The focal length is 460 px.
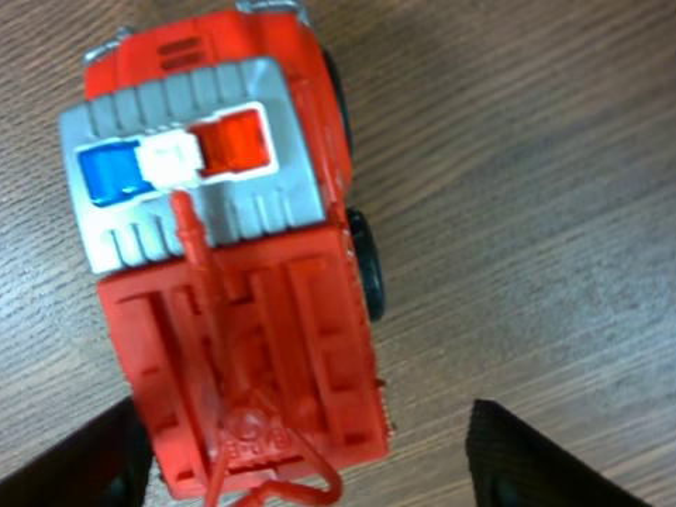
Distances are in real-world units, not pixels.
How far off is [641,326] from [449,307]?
0.07 meters

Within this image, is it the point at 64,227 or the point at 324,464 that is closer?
the point at 324,464

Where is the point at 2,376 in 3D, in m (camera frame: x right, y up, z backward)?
(-0.115, -0.042, -0.148)

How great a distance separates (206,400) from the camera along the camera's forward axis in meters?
0.08

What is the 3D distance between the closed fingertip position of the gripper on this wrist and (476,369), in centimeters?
8.4

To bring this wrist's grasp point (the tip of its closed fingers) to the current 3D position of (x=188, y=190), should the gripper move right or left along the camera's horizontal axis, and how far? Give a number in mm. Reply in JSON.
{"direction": "left", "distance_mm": 17}

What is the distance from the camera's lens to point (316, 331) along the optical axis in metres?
0.08

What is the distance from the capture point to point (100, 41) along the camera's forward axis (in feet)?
0.42

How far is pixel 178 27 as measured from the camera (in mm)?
89

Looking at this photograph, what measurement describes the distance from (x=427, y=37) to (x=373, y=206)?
0.170ft

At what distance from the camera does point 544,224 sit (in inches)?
5.90

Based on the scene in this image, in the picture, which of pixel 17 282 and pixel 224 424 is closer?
pixel 224 424

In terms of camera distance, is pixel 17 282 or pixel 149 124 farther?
pixel 17 282

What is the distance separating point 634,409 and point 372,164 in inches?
5.01

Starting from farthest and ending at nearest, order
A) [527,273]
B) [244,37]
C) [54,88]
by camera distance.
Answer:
1. [527,273]
2. [54,88]
3. [244,37]

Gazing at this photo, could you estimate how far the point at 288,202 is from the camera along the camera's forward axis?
73 mm

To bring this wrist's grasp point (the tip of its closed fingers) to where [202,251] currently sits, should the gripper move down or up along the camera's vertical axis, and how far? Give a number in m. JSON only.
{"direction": "up", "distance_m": 0.035}

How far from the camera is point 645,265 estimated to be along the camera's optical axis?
0.509ft

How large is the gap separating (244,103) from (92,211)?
0.097 feet

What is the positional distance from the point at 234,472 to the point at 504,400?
0.11m

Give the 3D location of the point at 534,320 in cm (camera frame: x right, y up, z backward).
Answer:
(6.5, -2.2, -15.7)

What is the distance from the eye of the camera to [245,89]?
70mm

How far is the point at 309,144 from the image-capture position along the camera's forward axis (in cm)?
7.6

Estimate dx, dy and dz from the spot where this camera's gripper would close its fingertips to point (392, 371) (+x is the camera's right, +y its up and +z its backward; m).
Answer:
(0.024, -0.005, -0.062)

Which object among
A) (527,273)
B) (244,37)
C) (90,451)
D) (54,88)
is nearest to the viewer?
(90,451)

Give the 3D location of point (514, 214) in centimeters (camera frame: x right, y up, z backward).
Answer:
(5.6, 1.2, -14.8)
